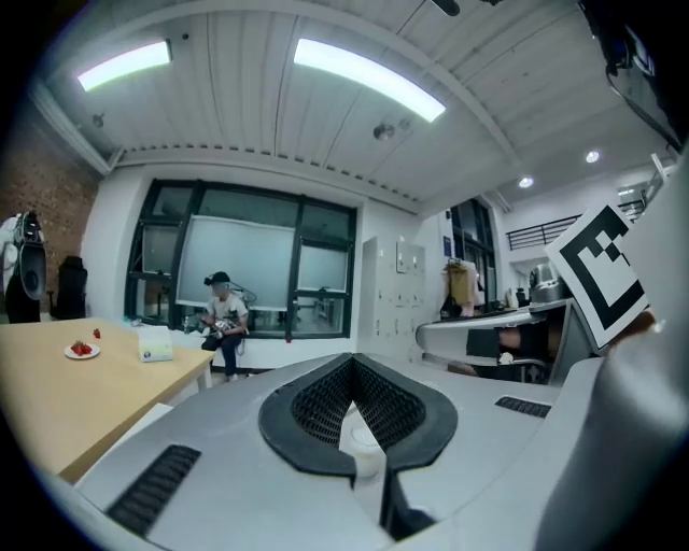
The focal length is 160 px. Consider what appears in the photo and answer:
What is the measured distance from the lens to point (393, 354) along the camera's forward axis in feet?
6.320

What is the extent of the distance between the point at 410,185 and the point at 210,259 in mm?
3201

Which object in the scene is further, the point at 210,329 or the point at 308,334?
the point at 308,334

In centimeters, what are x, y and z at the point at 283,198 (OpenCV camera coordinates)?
(-100.3, -116.5, 229.5)

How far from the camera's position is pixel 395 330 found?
1.969m

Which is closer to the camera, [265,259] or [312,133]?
[312,133]

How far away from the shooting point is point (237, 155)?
5.461 feet

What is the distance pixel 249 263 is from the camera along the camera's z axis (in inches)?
80.40

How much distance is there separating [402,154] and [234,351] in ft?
9.811

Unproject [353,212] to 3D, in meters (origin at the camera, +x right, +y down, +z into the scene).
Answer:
(0.090, -1.061, 2.722)

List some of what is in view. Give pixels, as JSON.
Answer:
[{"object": "cup", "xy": [361, 443]}]

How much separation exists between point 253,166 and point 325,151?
985mm

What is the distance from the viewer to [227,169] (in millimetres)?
1663

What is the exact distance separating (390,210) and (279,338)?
8.737 ft

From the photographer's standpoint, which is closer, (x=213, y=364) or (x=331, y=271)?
(x=213, y=364)

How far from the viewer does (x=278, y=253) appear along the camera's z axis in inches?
87.03

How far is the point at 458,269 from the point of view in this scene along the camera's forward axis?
2.585 metres

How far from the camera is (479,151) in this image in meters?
1.403
